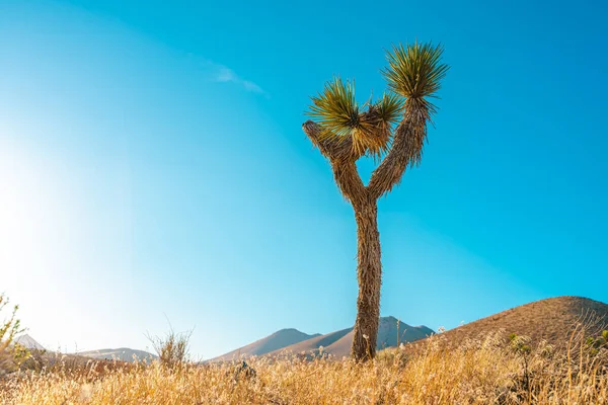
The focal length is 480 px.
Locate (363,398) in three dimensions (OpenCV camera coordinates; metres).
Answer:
(0.60, 1.98, 4.84)

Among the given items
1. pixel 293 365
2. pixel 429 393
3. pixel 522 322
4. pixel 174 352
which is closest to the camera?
pixel 429 393

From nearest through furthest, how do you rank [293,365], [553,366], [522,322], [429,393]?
[429,393], [553,366], [293,365], [522,322]

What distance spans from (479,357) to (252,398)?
4151 millimetres

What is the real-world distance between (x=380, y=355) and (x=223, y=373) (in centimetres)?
892

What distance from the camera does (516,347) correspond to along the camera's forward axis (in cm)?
1320

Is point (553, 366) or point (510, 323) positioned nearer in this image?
point (553, 366)

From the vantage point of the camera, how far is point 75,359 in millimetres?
13070

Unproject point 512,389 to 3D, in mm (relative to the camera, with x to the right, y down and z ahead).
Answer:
(2631, 2363, 6062)

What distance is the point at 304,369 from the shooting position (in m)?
6.91

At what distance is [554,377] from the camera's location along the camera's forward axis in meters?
6.35

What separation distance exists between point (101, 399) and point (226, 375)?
229 centimetres

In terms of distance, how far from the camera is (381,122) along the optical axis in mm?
14852

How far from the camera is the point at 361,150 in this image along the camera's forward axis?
574 inches

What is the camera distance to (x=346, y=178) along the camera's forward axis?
14.0 meters

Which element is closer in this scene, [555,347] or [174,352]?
[174,352]

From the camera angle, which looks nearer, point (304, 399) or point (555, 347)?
point (304, 399)

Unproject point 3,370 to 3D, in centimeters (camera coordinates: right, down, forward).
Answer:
(-663, 370, 1059)

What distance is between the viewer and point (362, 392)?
4.38 m

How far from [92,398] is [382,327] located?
72.4 metres

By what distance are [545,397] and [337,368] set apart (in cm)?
406

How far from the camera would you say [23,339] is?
11.6 meters

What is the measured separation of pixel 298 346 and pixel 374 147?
5636cm
